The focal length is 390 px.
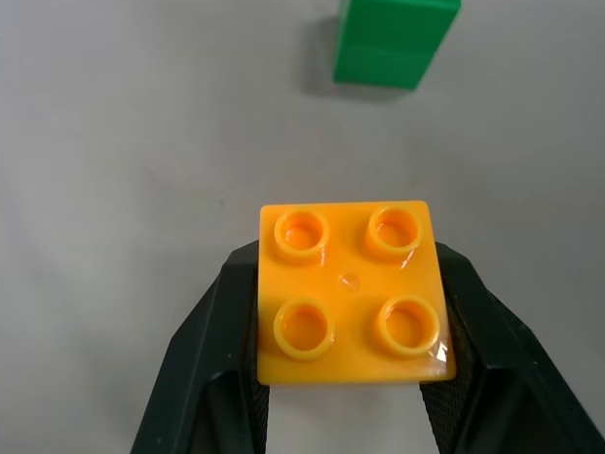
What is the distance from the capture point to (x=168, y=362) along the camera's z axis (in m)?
0.06

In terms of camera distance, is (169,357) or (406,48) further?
(406,48)

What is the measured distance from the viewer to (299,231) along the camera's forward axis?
0.257 feet

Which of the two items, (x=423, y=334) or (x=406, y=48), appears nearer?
(x=423, y=334)

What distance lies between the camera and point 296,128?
150 millimetres

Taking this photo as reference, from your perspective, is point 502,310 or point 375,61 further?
point 375,61

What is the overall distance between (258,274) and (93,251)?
0.263 ft

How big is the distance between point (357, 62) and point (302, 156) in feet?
0.14

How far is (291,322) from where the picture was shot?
0.07m

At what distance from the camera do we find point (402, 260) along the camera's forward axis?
0.07m

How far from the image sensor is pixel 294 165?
0.475 ft

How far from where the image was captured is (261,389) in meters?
0.07

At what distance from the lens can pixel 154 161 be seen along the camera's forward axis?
0.14 metres

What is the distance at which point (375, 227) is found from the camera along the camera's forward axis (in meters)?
0.07

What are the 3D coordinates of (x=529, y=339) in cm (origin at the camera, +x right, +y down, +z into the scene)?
(3.8, 1.9, 6.3)

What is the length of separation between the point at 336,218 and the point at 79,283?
0.10 meters

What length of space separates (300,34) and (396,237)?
12.4cm

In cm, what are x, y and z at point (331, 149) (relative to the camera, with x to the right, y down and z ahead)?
(1.1, -3.0, 14.8)

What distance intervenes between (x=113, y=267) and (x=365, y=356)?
9.7 centimetres

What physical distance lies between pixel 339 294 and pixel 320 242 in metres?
0.01

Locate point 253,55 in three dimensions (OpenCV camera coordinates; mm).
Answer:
(-20, -72, 161)
